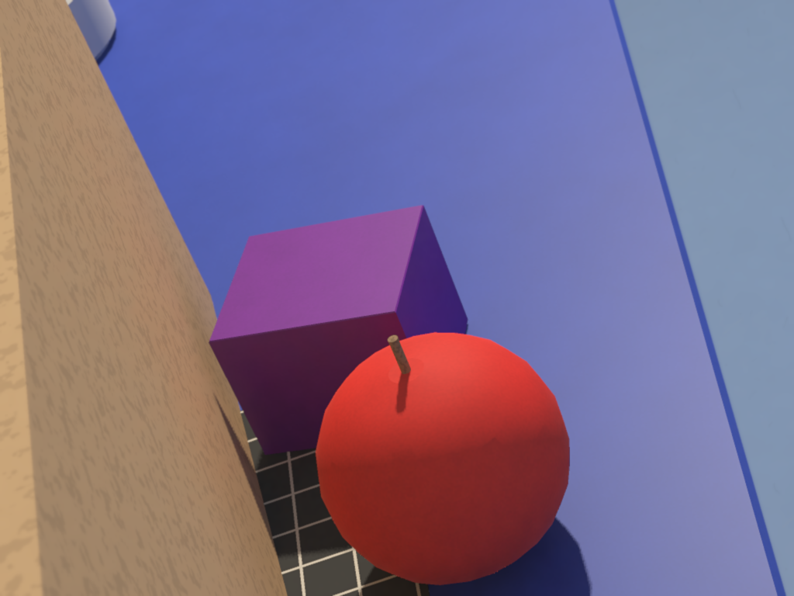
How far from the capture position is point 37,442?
24.9 centimetres

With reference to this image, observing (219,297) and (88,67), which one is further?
(219,297)

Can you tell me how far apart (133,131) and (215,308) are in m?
0.150

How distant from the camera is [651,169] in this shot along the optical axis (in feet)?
1.832

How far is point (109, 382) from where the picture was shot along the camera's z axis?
32.7 centimetres

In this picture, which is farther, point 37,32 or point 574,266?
point 574,266

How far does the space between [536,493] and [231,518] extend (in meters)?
0.073

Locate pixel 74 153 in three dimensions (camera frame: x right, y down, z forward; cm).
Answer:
(-7.6, -3.4, 40.7)

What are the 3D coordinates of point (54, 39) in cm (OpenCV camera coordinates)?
(-9.0, -6.8, 45.7)

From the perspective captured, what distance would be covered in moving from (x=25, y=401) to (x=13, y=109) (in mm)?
110

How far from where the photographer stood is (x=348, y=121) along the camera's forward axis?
65.0 cm

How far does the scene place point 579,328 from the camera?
1.659 ft

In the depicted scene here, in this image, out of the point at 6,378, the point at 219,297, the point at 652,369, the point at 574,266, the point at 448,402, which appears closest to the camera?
the point at 6,378

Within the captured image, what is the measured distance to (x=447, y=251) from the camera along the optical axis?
1.835 ft

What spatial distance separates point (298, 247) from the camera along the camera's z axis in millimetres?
505

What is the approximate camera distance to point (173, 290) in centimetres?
48.6

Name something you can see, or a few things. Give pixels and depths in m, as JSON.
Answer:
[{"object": "block", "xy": [326, 314], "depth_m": 0.473}]

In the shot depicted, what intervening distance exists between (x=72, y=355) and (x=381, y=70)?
0.388 metres
